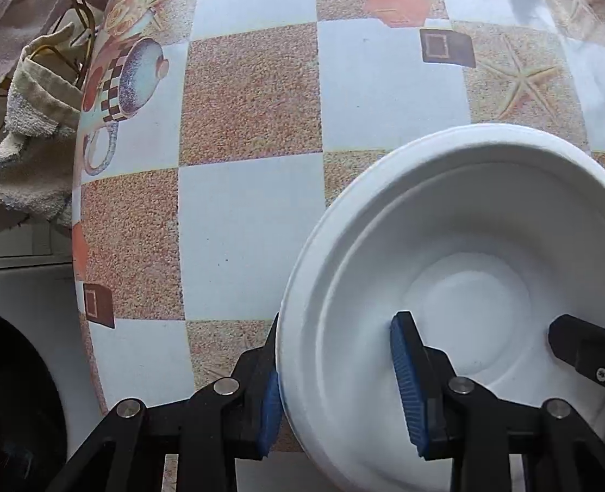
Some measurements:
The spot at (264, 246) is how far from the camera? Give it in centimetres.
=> 14.7
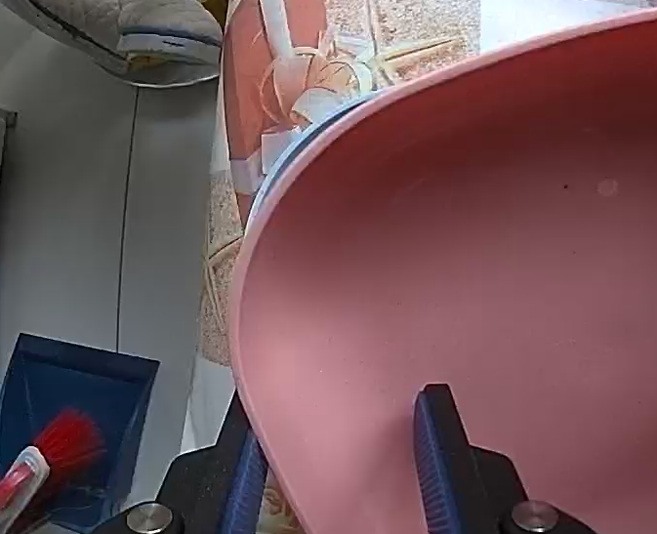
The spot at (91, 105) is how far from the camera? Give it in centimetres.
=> 83.8
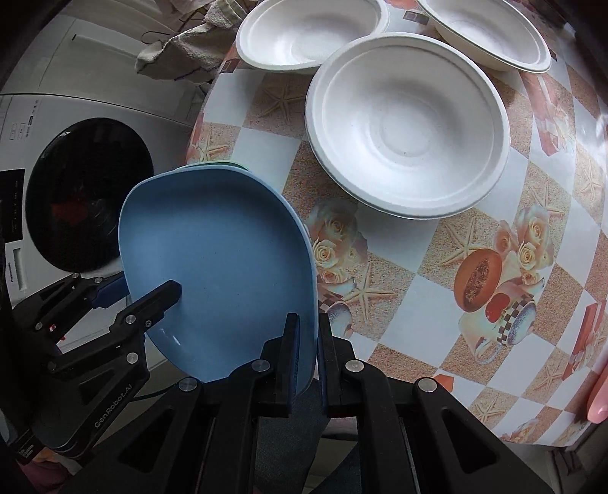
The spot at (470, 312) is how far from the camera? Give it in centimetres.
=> 24.0
